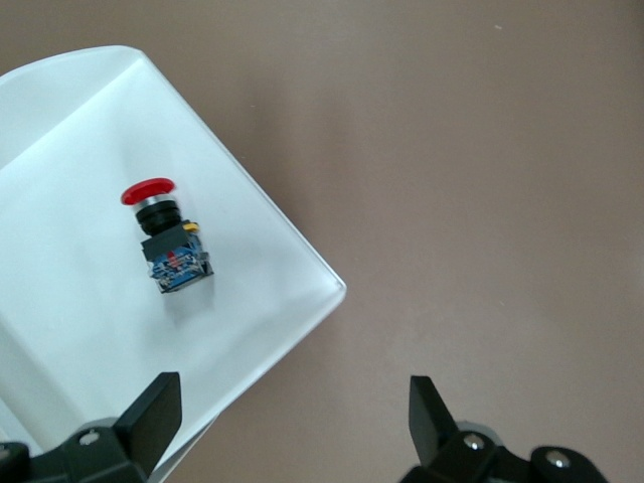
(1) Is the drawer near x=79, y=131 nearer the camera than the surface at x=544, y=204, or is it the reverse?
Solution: drawer near x=79, y=131
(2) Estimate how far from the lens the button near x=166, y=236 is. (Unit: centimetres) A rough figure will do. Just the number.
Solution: 27
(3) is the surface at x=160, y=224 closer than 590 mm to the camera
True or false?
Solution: True.
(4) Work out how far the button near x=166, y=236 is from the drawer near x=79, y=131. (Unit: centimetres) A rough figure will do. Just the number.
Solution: 12
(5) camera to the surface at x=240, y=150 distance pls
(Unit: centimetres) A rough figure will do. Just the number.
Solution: 45
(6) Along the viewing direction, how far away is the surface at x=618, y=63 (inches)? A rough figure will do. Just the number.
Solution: 17
